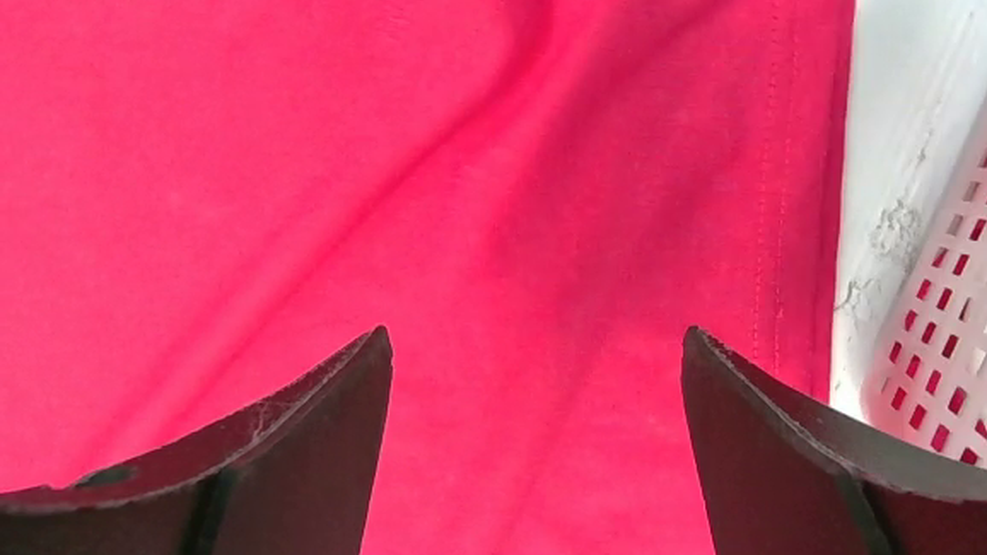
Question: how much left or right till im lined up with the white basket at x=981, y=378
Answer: 10.3 cm to the right.

